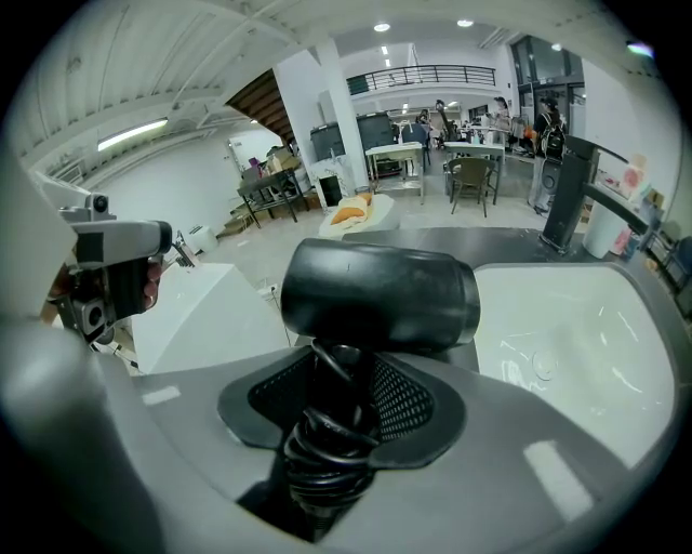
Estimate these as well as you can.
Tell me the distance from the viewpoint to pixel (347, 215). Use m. 1.61 m
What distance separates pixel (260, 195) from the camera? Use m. 2.99 m
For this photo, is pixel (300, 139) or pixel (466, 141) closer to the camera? Pixel (466, 141)
